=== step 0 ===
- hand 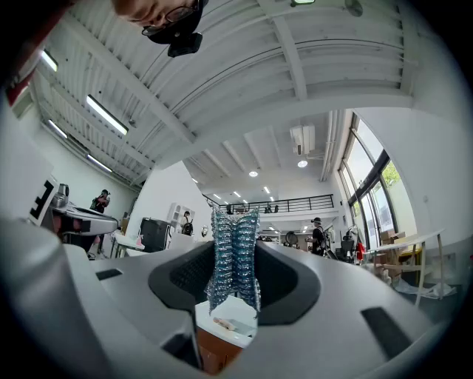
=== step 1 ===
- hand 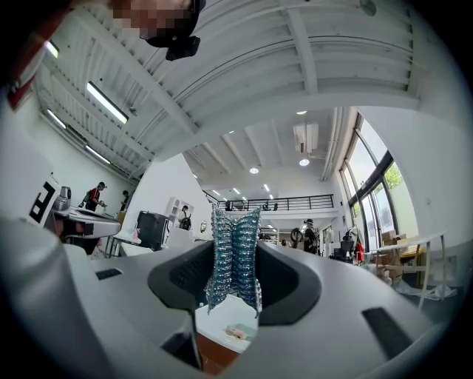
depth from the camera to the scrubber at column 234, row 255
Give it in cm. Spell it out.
nine centimetres
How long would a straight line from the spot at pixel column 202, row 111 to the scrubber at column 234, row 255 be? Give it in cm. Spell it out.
one hundred ninety-five centimetres
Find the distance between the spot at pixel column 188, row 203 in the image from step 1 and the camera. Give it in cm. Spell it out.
four hundred centimetres
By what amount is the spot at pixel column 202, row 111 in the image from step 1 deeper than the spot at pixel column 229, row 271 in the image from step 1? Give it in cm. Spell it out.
one hundred forty centimetres
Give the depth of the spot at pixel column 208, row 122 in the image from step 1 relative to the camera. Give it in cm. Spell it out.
one hundred sixty-two centimetres
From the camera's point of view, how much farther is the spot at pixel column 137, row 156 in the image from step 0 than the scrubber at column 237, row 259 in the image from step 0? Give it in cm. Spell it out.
two hundred twenty-eight centimetres
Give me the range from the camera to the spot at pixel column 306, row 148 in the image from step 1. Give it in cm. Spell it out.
four hundred sixteen centimetres
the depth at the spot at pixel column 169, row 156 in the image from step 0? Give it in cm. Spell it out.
two hundred twenty-five centimetres
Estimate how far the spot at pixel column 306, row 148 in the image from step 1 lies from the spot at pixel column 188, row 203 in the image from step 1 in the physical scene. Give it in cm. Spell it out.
five hundred thirty-two centimetres
